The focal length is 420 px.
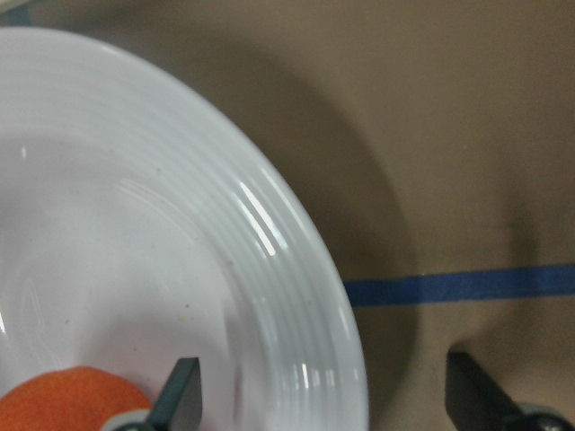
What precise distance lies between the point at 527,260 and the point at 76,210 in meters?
0.158

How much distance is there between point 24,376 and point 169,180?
12.7 cm

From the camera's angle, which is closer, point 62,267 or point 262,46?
point 262,46

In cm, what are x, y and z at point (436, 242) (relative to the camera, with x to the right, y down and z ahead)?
(4.6, 1.0, 13.2)

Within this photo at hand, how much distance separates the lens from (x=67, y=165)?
14.8cm

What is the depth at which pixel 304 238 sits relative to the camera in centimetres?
11.6

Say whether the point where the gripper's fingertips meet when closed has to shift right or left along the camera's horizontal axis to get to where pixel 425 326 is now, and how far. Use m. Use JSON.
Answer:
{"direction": "right", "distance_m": 0.033}

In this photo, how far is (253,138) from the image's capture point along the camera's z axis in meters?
0.142

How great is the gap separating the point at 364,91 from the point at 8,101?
0.118 m

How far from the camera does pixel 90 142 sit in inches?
5.45

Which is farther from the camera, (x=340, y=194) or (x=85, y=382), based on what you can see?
(x=85, y=382)

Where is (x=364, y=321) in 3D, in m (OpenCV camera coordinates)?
(0.025, 0.038, 0.144)

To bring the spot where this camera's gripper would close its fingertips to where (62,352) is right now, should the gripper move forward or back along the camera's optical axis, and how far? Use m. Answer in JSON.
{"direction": "forward", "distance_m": 0.019}

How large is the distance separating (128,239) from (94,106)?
0.051 meters

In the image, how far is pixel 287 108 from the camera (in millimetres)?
136

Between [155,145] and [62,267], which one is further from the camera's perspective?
[62,267]

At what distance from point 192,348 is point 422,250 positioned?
0.309 feet

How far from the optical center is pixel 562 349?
129 mm

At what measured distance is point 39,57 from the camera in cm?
12.9

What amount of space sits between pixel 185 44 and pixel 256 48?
2.6 cm

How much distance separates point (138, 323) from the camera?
16.5 centimetres

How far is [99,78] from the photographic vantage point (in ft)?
0.413

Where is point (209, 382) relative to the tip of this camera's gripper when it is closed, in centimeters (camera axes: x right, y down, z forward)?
(-4.3, 0.6, 0.2)

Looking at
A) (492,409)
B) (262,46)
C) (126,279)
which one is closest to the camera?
(492,409)

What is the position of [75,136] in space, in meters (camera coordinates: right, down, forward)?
(-0.073, -0.025, 0.139)

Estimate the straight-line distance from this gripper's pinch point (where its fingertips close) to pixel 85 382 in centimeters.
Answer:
9.3

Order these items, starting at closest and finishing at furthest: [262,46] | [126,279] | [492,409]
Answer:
[492,409] < [262,46] < [126,279]
